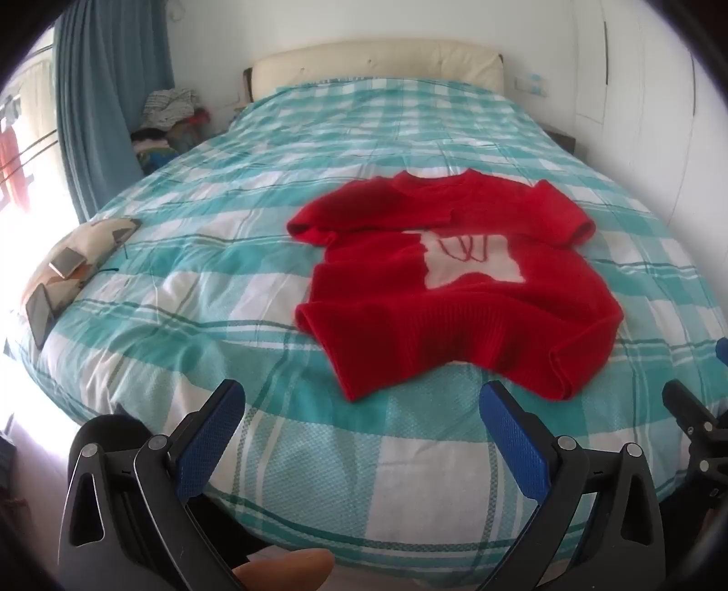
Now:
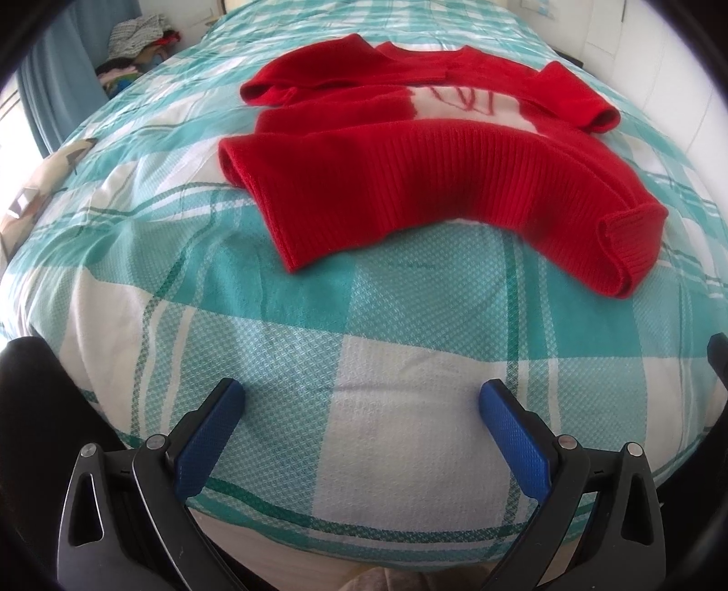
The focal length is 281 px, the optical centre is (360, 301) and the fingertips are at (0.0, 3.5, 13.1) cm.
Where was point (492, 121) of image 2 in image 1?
[484, 270]
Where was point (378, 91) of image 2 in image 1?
[399, 242]
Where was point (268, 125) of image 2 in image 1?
[321, 282]
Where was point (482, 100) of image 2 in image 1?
[478, 246]
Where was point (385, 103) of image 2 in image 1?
[405, 262]
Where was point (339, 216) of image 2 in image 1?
[379, 367]
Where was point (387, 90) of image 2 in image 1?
[406, 242]
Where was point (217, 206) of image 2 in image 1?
[289, 345]
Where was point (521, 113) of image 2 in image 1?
[509, 252]
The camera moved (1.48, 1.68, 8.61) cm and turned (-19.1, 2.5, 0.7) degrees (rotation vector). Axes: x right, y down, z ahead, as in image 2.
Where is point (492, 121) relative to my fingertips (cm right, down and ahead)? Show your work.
Same point in image 1: (484, 270)
Lens distortion: too large to triangulate
Estimated depth ~ 17.5 cm
Right of the camera ~ 10.7 cm
Down from the camera ~ -14.6 cm
Offset = (right, down, depth) - fingertips = (10.7, -14.6, 17.5) - (0.0, 3.5, 13.1) = (10.7, -18.1, 4.4) cm
Between the fingers? no
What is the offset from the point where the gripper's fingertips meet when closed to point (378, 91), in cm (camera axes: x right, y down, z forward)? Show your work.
Same point in image 1: (399, 242)
Lens distortion: too large to triangulate
Estimated depth ~ 20.7 cm
Right of the camera ~ 1.7 cm
Down from the camera ~ -19.5 cm
Offset = (right, down, depth) - fingertips = (1.7, -19.5, 20.7) - (0.0, 3.5, 13.1) = (1.7, -23.0, 7.6) cm
Between the fingers? no
